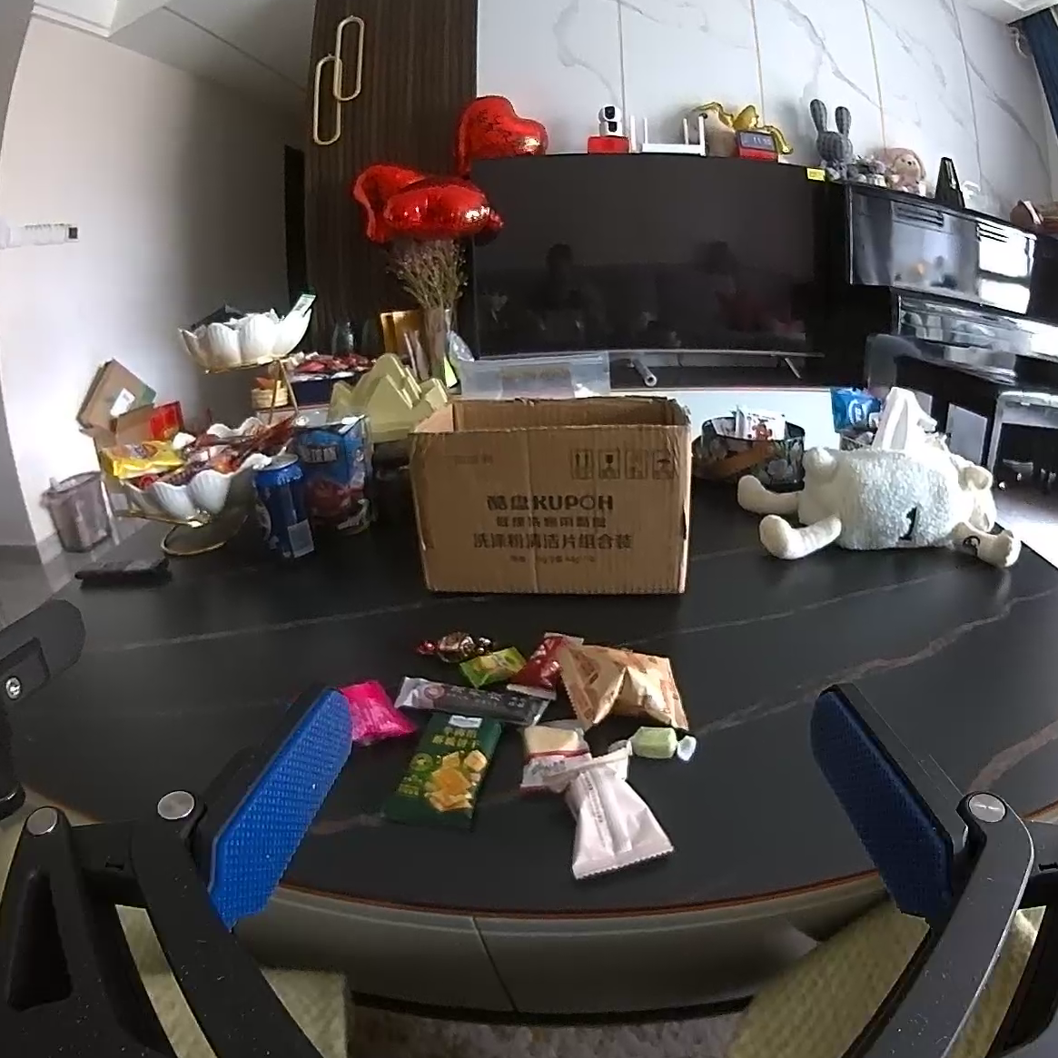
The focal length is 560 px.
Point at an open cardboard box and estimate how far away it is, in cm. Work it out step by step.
Pixel: (550, 507)
Edge pixels: (413, 499), (692, 495)
Apparent size = √((692 − 413)² + (499 − 495)²) = 279 px
Physical size ≈ 23.6 cm
Depth = focal length × physical size / apparent size = 560 × 23.6 / 279 = 47.4 cm
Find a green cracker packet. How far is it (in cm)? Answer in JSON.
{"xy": [445, 770], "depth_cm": 30.0}
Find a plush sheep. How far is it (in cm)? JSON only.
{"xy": [883, 497], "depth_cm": 53.1}
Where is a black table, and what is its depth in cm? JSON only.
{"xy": [890, 647], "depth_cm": 40.3}
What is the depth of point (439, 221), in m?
1.454
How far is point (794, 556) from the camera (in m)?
0.542
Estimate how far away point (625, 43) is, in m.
1.503
